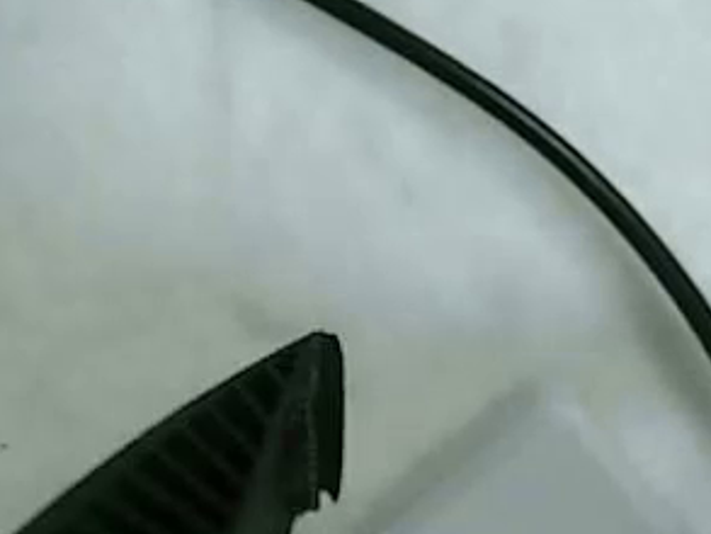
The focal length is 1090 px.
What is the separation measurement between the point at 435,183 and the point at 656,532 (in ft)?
0.163

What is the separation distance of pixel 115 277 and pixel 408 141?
42 millimetres

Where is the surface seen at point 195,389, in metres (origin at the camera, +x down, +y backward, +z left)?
(0.016, -0.143, 0.021)

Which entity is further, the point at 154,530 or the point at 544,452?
the point at 544,452

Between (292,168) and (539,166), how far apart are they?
32mm

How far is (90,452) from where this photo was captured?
0.145 meters

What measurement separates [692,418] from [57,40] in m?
0.095

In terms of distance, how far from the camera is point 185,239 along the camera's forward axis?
0.142m

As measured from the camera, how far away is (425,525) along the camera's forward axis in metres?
0.128

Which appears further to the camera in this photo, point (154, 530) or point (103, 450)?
point (103, 450)

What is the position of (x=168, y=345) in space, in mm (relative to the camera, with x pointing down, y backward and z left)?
(10, -143, 24)

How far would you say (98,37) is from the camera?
142 mm

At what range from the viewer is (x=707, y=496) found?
0.451 ft

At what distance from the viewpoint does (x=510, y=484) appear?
0.124m

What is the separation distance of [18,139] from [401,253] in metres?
0.052

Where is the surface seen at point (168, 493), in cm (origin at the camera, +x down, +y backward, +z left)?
(2.1, -10.4, 1.7)

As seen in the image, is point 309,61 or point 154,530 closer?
point 154,530

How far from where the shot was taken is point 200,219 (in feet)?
0.466

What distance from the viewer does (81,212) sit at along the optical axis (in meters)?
0.144

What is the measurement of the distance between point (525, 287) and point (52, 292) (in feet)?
0.201

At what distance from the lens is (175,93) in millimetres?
141
